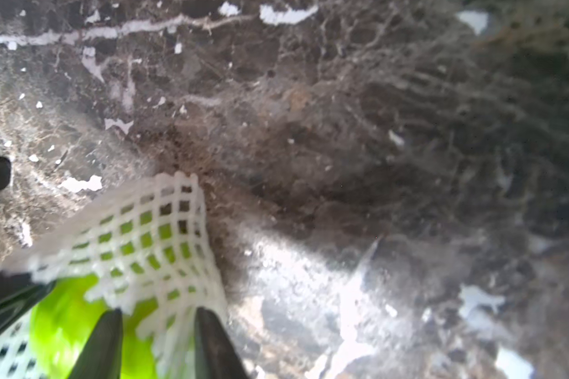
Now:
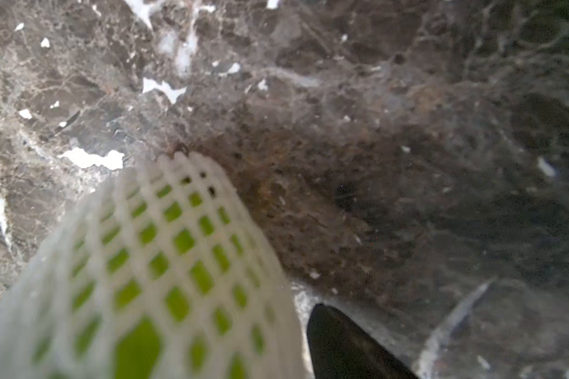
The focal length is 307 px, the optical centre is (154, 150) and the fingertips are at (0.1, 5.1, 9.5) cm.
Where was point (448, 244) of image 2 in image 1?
[339, 212]
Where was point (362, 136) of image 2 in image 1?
[258, 136]
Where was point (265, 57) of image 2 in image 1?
[180, 89]
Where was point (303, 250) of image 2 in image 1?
[235, 233]
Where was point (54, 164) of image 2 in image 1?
[57, 193]
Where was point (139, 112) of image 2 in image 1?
[106, 144]
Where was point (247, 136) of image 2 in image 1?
[180, 150]
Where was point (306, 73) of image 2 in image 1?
[210, 95]
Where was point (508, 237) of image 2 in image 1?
[382, 200]
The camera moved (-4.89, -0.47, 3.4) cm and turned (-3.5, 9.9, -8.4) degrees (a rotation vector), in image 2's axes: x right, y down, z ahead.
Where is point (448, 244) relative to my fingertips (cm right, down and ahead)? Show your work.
Match in image 1: (339, 212)
Lens distortion: small
Without the rotation = (339, 212) rotated by (3.5, -9.9, 8.4) degrees = (263, 209)
Parallax in x = 263 - 448 = -185 px
Pixels from centre = 263 - 154 = 109 px
Depth = (focal length * move right - pixels from centre * move ahead) / parallax = (307 * (-4.89) - 109 * 3.4) / (-185) = (-1501.23 - 370.6) / (-185) = -1871.83 / (-185) = 10.1 cm
Right of the camera ~ 9.7 cm
Down from the camera ~ 2.9 cm
From the fingertips = (right, down, depth) - fingertips = (9.7, 2.9, 10.1) - (0.1, 5.1, 9.5) = (9.6, -2.2, 0.6) cm
Is that point where the fingertips would close? no
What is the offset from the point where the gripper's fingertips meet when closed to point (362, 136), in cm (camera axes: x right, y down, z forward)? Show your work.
Match in image 1: (258, 136)
Lens distortion: small
Without the rotation = (258, 136) rotated by (3.5, -9.9, 8.4) degrees = (204, 129)
Parallax in x = 204 - 362 = -158 px
Pixels from centre = 204 - 154 = 50 px
Depth = (focal length * move right - pixels from centre * move ahead) / parallax = (307 * (-4.89) - 50 * 3.4) / (-158) = (-1501.23 - 170) / (-158) = -1671.23 / (-158) = 10.6 cm
Right of the camera = (x - centre x) * depth / focal length = (362 - 154) * 10.6 / 307 = 7.2 cm
Down from the camera = (y - centre y) * depth / focal length = (136 - 150) * 10.6 / 307 = -0.5 cm
From the fingertips = (right, down, depth) - fingertips = (7.2, -0.5, 10.6) - (0.1, 5.1, 9.5) = (7.1, -5.6, 1.1) cm
Is that point where the fingertips would close? no
